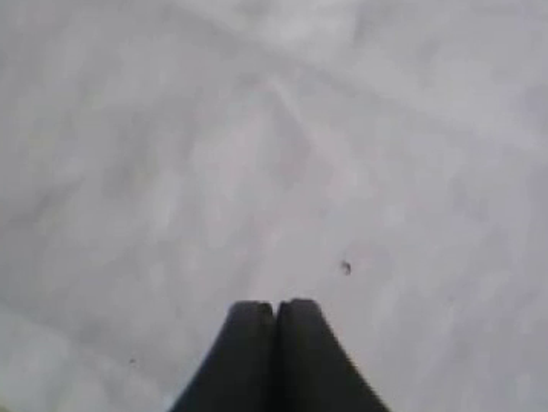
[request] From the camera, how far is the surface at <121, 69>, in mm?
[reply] 202 millimeters
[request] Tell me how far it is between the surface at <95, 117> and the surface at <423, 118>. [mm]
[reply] 88 millimeters
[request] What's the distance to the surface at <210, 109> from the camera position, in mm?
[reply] 201 millimeters
